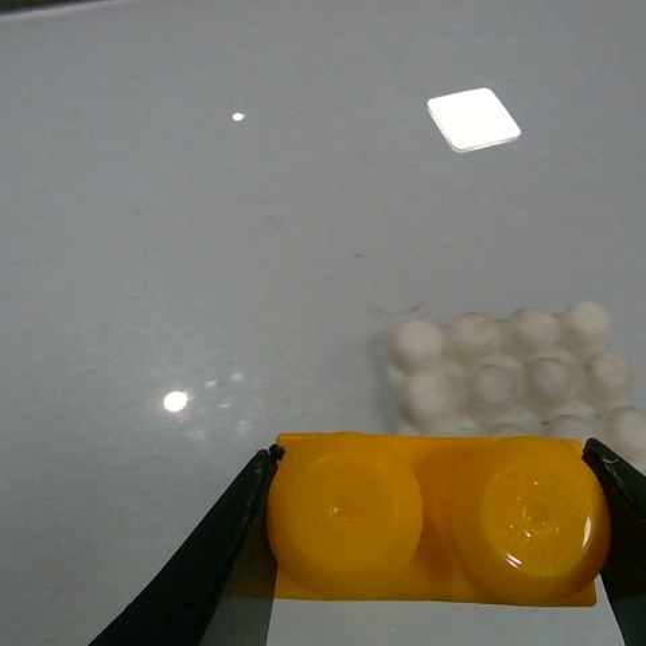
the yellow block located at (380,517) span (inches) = 2.1
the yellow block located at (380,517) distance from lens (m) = 0.085
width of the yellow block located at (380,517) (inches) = 1.1
